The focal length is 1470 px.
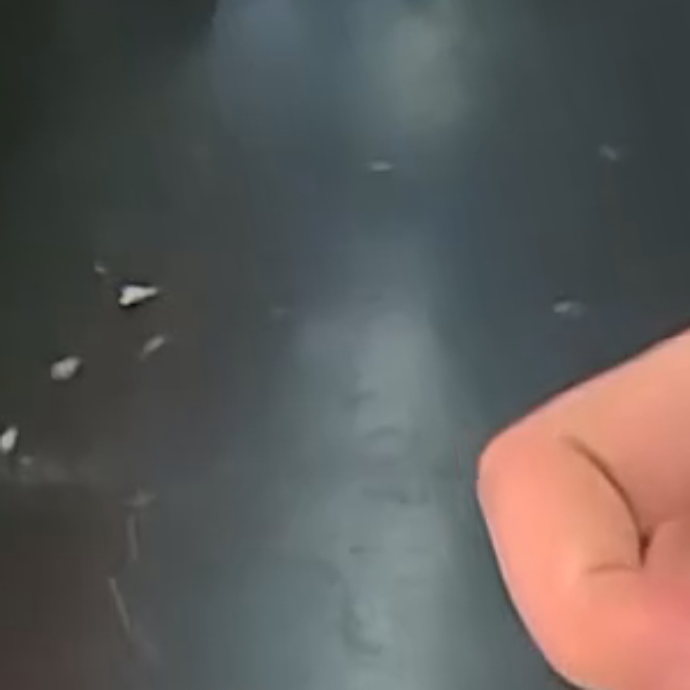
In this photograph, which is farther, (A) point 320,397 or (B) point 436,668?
(A) point 320,397

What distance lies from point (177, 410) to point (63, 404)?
24 millimetres

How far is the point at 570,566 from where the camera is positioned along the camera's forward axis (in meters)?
0.168

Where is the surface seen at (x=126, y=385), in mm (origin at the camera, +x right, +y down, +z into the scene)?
(-46, 8, 311)

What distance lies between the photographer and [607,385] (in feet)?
0.596

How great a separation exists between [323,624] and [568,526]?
0.112 m

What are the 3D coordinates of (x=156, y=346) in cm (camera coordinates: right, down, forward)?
(-4.0, 0.0, 31.5)

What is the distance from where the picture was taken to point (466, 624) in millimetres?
273

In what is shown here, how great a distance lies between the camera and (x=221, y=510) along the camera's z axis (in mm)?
293

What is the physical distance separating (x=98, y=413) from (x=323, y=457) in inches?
1.92

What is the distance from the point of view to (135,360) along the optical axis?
315 millimetres

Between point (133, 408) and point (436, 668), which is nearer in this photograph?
point (436, 668)

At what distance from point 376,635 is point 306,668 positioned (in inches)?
0.54

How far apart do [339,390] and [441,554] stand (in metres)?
0.044

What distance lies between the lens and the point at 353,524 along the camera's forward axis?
28.7 centimetres

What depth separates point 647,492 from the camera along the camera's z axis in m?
0.178

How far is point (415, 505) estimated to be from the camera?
11.39 inches

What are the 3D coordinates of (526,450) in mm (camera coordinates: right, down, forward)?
(22, 13, 177)

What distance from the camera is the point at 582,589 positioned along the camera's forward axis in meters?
0.166

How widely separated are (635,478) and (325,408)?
0.133m
